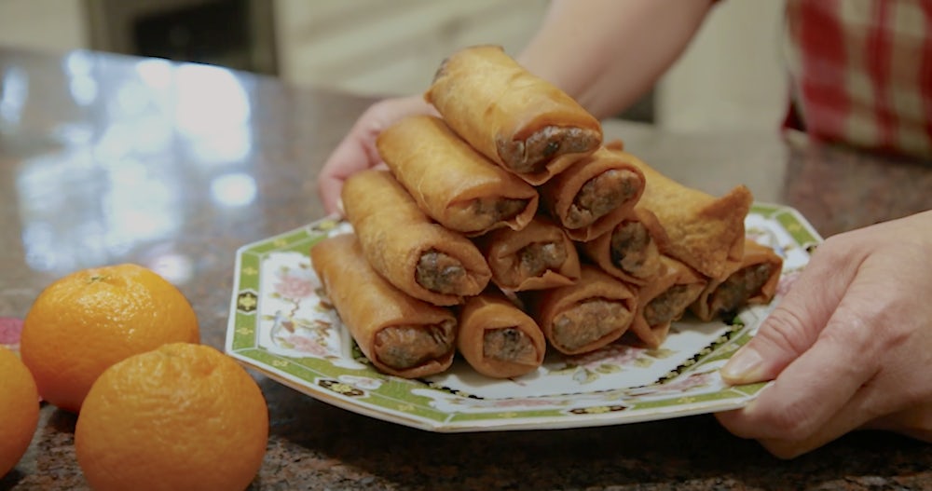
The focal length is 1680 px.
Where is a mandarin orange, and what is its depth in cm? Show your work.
Location: (100, 327)
Edges: (25, 362), (178, 290)
Size in the image = sqrt((178 - 25)^2 + (362 - 290)^2) = 169 px
Physical size: about 7.1 cm
Depth = focal length * physical size / size in the image = 1680 * 7.1 / 169 = 70.6 cm
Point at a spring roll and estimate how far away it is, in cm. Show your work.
Location: (512, 113)
Edges: (439, 70), (588, 154)
Size in the image = sqrt((588 - 439)^2 + (154 - 70)^2) = 171 px
Physical size: about 7.2 cm
Depth = focal length * physical size / size in the image = 1680 * 7.2 / 171 = 70.7 cm
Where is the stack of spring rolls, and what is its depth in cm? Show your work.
Location: (527, 236)
Edges: (318, 243), (780, 258)
Size in the image = sqrt((780 - 318)^2 + (258 - 243)^2) = 462 px
Physical size: about 20.1 cm
Depth = focal length * physical size / size in the image = 1680 * 20.1 / 462 = 73.1 cm
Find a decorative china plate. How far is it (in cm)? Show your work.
Location: (477, 399)
Edges: (226, 347), (761, 385)
Size in the image = sqrt((761 - 226)^2 + (385 - 347)^2) = 536 px
Physical size: about 23.4 cm
Depth = focal length * physical size / size in the image = 1680 * 23.4 / 536 = 73.3 cm
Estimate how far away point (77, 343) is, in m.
0.699
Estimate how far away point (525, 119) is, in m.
0.691
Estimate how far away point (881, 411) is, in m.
0.675
